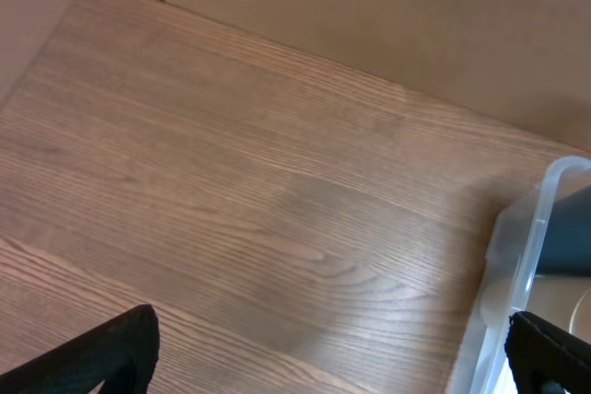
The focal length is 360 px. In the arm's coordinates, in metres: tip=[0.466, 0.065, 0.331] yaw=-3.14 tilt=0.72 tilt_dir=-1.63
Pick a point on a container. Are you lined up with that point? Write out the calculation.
Container: pixel (574, 173)
Going straight down, the gripper lands at: (319, 301)
Gap right in the picture ≈ 0.234 m
Gap up in the picture ≈ 0.120 m
Picture right, in the arm's axes = (cos(yaw), sin(yaw)) = (cos(-3.14), sin(-3.14)) = (-1.000, -0.002)
Picture up, in the arm's axes = (-sin(yaw), cos(yaw)) = (0.002, -1.000)
Move = gap right · picture right + gap up · picture up = 0.234 · (-1.000, -0.002) + 0.120 · (0.002, -1.000) = (-0.234, -0.120) m
Target = tip + move = (0.466, 0.065) + (-0.234, -0.120) = (0.232, -0.055) m
Distance to move = √((-0.234)² + (-0.120)²) = 0.263 m
Lined up (within 0.02 m)? 0.263 ≥ 0.02, so no
